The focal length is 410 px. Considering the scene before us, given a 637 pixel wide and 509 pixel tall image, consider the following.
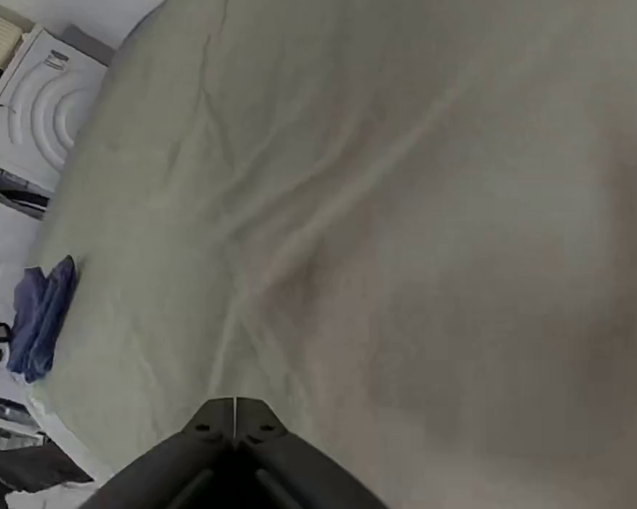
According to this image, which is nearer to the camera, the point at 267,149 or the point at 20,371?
the point at 267,149

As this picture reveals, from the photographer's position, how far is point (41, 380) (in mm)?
451

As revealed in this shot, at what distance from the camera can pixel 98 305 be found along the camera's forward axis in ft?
1.31

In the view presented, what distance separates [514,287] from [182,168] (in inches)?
12.57

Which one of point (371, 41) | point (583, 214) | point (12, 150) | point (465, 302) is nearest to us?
point (583, 214)

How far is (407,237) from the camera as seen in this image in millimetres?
173

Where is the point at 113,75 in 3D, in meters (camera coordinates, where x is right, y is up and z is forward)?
(-0.590, 0.529, 1.034)

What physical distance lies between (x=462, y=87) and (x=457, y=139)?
0.03 meters

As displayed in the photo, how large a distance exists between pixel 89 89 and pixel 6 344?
1078 mm

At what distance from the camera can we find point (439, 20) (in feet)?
0.65

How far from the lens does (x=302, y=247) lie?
0.22 metres

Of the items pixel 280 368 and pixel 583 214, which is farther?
pixel 280 368

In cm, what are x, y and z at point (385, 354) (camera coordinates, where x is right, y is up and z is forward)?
(2.7, -3.9, 16.0)

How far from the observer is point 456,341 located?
142 mm

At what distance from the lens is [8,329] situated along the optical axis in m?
0.55

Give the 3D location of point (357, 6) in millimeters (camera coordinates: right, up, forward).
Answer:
(34, 173, 259)

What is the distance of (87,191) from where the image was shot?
0.65 metres

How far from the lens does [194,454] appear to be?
0.08m

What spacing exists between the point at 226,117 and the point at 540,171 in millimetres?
275

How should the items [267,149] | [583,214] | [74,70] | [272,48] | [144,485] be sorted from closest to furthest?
[144,485] → [583,214] → [267,149] → [272,48] → [74,70]

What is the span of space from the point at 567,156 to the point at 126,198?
1.524 feet

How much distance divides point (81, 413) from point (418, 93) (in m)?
0.40

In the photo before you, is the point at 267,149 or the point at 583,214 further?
the point at 267,149
